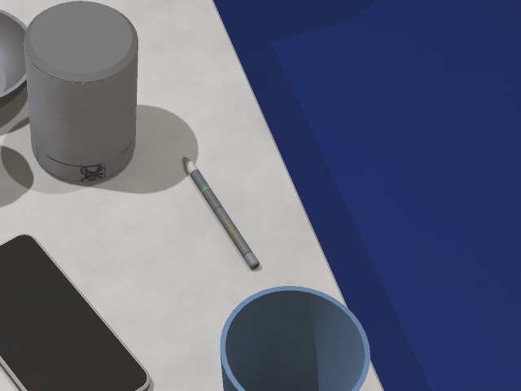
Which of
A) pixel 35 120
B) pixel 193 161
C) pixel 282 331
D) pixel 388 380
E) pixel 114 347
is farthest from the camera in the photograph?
pixel 388 380

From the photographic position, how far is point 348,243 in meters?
1.656

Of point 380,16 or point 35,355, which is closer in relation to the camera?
point 35,355

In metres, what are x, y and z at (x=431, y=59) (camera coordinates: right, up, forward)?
(0.259, 0.207, 1.886)

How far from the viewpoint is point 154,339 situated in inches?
31.50

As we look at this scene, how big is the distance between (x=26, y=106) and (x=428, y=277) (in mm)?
842

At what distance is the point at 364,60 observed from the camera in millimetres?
1870

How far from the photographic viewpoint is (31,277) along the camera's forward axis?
810 mm

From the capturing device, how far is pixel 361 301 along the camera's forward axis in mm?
1601

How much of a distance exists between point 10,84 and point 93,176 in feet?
0.355

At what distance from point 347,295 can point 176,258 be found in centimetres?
78.8

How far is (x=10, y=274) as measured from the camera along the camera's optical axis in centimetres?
81.0

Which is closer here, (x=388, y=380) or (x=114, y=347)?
(x=114, y=347)

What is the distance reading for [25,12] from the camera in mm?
970

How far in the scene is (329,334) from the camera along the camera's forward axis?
72.1 centimetres

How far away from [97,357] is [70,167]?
0.146m

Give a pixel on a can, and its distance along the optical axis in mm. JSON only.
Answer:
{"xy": [81, 90], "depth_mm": 794}

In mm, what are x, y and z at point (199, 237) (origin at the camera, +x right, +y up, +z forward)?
(-42, -29, 853)
